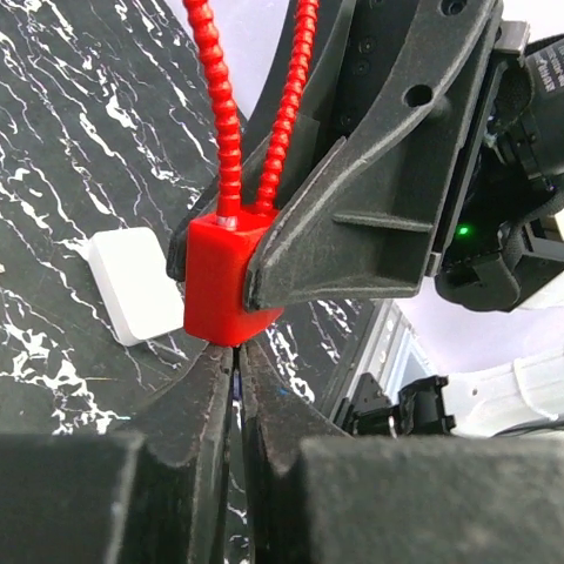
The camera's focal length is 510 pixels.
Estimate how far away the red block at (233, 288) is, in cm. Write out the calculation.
Actual span ≈ 3.0 cm
Edges: (233, 228), (233, 346)
Span in the image = 346 − 228 = 118 px
Distance = focal length × actual span / span in the image = 510 × 3.0 / 118 = 13.0 cm
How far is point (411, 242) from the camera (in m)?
0.172
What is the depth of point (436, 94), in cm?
14.7
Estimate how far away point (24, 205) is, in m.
0.433
